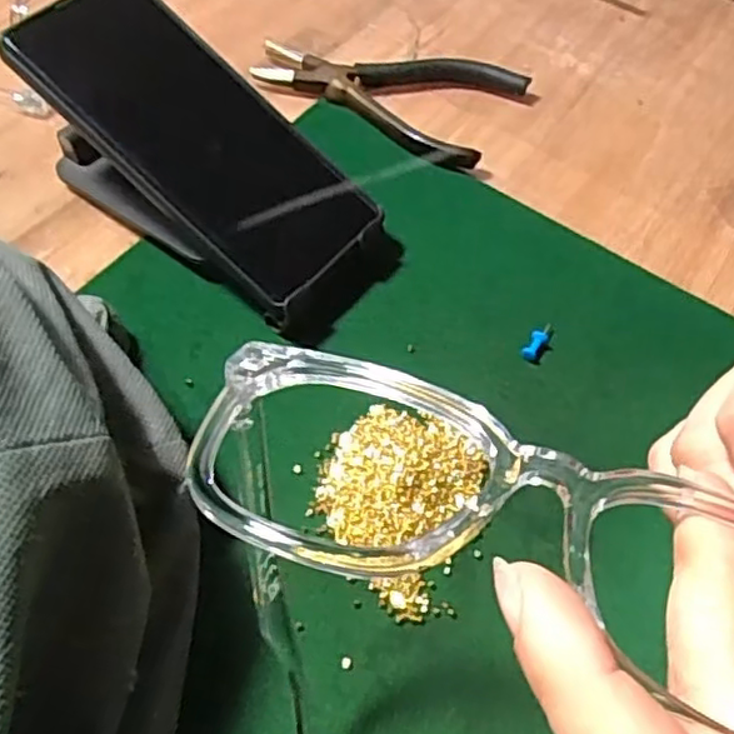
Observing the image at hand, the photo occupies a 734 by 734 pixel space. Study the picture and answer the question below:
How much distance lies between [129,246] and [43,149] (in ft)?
0.26

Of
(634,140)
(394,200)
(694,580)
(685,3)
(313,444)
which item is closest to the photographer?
(694,580)

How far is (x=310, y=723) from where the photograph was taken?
0.833ft

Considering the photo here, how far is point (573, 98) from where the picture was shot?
1.463 ft

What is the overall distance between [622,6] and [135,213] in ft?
1.11

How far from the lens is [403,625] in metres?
0.27

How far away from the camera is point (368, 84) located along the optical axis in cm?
43.1

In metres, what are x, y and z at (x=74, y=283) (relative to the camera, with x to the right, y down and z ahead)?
(-0.133, -0.038, 0.355)

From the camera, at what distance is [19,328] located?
0.22 m

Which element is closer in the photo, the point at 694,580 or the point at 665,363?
the point at 694,580

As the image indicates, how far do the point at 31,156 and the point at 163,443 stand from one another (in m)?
0.20

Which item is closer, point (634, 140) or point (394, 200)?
point (394, 200)

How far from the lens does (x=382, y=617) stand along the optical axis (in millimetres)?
275

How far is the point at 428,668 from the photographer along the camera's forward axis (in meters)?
0.27

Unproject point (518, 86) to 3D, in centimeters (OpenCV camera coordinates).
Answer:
(8.4, -15.6, 43.7)

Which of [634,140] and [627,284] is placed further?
[634,140]

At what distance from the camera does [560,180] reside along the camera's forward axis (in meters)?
0.41

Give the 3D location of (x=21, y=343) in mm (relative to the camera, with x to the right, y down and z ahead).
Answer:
(-95, -6, 214)

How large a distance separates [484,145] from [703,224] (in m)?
0.12

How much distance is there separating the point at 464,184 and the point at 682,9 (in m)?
0.23

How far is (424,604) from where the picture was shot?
27.8cm

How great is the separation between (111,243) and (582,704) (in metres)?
0.32

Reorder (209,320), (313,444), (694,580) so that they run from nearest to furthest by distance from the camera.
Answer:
(694,580) < (313,444) < (209,320)
